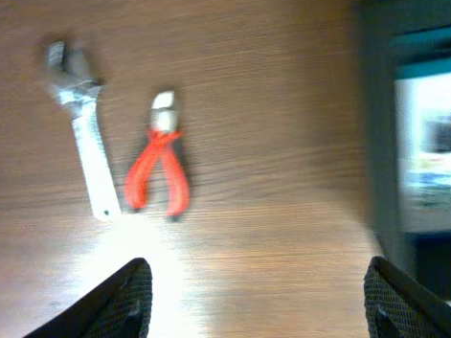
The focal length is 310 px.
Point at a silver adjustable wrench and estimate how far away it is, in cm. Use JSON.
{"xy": [76, 88], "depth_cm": 23.6}
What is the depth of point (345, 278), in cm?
29.1
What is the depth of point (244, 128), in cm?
24.2
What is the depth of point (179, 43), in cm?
22.1
